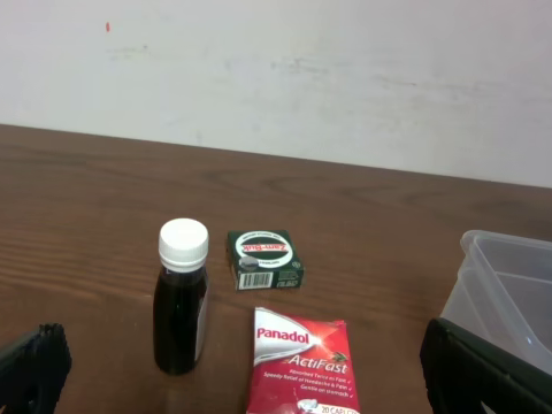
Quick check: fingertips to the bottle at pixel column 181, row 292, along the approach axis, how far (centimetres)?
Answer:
11.2 cm
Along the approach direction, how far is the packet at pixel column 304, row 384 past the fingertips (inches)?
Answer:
3.6 in
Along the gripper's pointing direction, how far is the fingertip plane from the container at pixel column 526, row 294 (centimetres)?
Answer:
17.9 cm
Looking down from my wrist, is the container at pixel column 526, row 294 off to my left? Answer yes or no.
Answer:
No
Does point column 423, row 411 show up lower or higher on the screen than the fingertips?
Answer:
Lower
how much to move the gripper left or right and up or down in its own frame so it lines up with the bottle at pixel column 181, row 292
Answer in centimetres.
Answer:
Left by 3.3 cm; down by 7.5 cm
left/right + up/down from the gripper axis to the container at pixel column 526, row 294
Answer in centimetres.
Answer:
Right by 24.6 cm; down by 13.2 cm
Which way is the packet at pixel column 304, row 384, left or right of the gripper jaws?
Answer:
Right
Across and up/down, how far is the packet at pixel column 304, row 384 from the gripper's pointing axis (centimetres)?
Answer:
Right by 4.3 cm; down by 13.0 cm
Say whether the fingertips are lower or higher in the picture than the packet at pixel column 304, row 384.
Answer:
Higher
